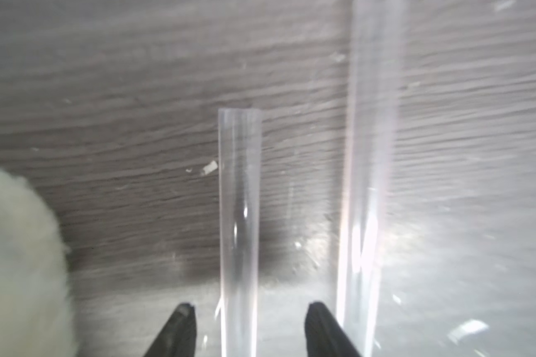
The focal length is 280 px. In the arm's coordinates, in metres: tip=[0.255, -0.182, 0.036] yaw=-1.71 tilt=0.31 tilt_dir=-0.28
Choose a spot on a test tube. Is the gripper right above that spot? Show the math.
Test tube: at (239, 122)
Spot straight below the gripper: (241, 282)
Error right in the picture ≈ 0.000 m
Error up in the picture ≈ 0.063 m
Picture right, in the arm's axes = (cos(yaw), sin(yaw)) = (cos(-1.71), sin(-1.71)) = (-0.139, -0.990)
Picture up, in the arm's axes = (-sin(yaw), cos(yaw)) = (0.990, -0.139)
Move = error right × picture right + error up × picture up = 0.000 × (-0.139, -0.990) + 0.063 × (0.990, -0.139) = (0.062, -0.009) m
Goal = tip + move = (0.255, -0.182) + (0.062, -0.009) = (0.317, -0.191) m
Distance to move = √(0.062² + (-0.009)²) = 0.063 m
Lined up (within 0.02 m)? 0.063 ≥ 0.02, so no
